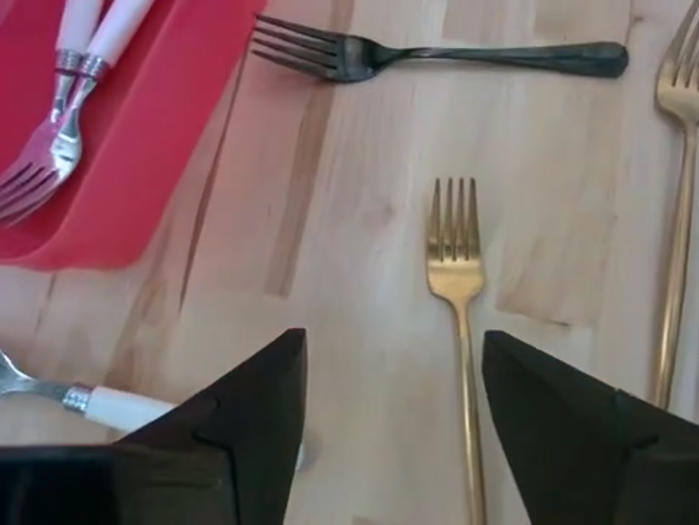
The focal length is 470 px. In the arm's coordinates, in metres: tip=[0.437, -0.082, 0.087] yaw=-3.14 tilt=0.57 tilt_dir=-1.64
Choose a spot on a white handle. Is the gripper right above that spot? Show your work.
White handle: pixel (128, 410)
Spot straight below the gripper: (369, 358)
Error right in the image ≈ -0.095 m
Error up in the image ≈ -0.020 m
Image right, in the arm's axes = (cos(yaw), sin(yaw)) = (cos(-3.14), sin(-3.14)) = (-1.000, -0.002)
Image up, in the arm's axes = (-sin(yaw), cos(yaw)) = (0.002, -1.000)
Move = error right · image right + error up · image up = -0.095 · (-1.000, -0.002) + (-0.020) · (0.002, -1.000) = (0.095, 0.020) m
New position = tip + move = (0.437, -0.082) + (0.095, 0.020) = (0.532, -0.062) m
Distance to move = √(0.095² + 0.020²) = 0.097 m
Lined up (within 0.02 m)? 0.097 ≥ 0.02, so no
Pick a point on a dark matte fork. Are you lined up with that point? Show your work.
Dark matte fork: pixel (430, 54)
Spot straight below the gripper: (369, 358)
Error right in the image ≈ 0.029 m
Error up in the image ≈ 0.140 m
Image right, in the arm's axes = (cos(yaw), sin(yaw)) = (cos(-3.14), sin(-3.14)) = (-1.000, -0.002)
Image up, in the arm's axes = (-sin(yaw), cos(yaw)) = (0.002, -1.000)
Move = error right · image right + error up · image up = 0.029 · (-1.000, -0.002) + 0.140 · (0.002, -1.000) = (-0.029, -0.140) m
New position = tip + move = (0.437, -0.082) + (-0.029, -0.140) = (0.408, -0.222) m
Distance to move = √((-0.029)² + (-0.140)²) = 0.143 m
Lined up (within 0.02 m)? 0.143 ≥ 0.02, so no
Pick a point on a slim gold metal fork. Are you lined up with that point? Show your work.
Slim gold metal fork: pixel (457, 292)
Spot straight below the gripper: (369, 358)
Error right in the image ≈ 0.038 m
Error up in the image ≈ 0.028 m
Image right, in the arm's axes = (cos(yaw), sin(yaw)) = (cos(-3.14), sin(-3.14)) = (-1.000, -0.002)
Image up, in the arm's axes = (-sin(yaw), cos(yaw)) = (0.002, -1.000)
Move = error right · image right + error up · image up = 0.038 · (-1.000, -0.002) + 0.028 · (0.002, -1.000) = (-0.038, -0.028) m
New position = tip + move = (0.437, -0.082) + (-0.038, -0.028) = (0.399, -0.110) m
Distance to move = √((-0.038)² + (-0.028)²) = 0.047 m
Lined up (within 0.02 m)? 0.047 ≥ 0.02, so no
